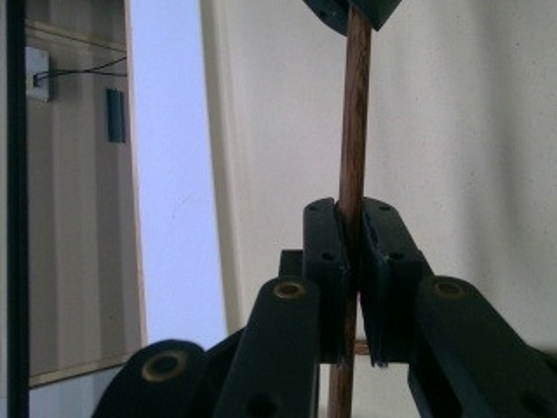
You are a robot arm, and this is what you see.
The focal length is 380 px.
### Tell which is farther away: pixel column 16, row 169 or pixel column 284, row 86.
pixel column 16, row 169

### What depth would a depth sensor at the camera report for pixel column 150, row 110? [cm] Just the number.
41.9

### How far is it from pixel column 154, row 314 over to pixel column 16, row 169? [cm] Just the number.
82.0

